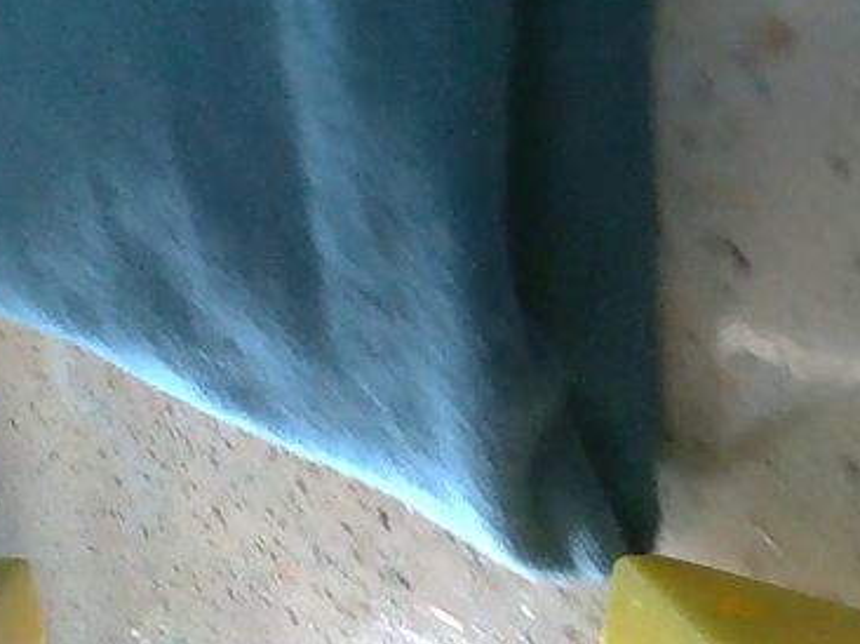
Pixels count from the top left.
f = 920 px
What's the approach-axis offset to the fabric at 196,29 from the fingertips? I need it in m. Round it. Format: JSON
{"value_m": 0.04}
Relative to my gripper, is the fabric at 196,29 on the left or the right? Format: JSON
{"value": "left"}
